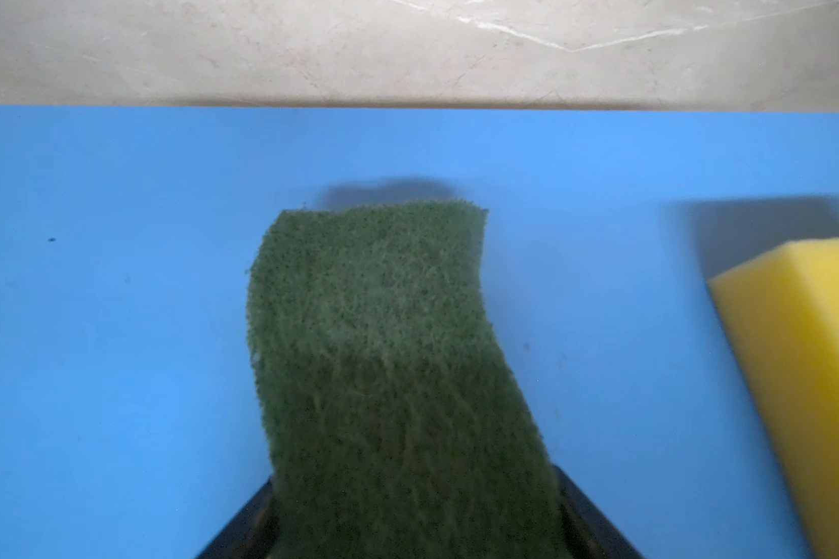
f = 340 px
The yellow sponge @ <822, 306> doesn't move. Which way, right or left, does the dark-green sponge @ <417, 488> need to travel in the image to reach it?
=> right
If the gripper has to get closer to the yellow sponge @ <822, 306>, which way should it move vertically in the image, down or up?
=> up
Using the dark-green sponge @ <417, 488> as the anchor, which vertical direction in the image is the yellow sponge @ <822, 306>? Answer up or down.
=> up
